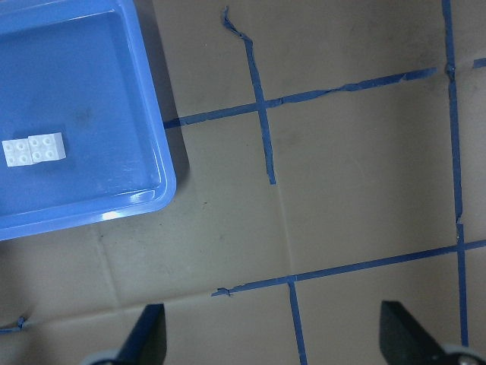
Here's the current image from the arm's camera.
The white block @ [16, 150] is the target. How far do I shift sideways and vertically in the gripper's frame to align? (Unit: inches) left 11.4 inches, up 2.6 inches
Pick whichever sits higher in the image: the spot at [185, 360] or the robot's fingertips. the robot's fingertips
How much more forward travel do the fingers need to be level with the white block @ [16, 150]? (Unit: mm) approx. 275 millimeters
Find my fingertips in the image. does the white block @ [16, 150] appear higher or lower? higher
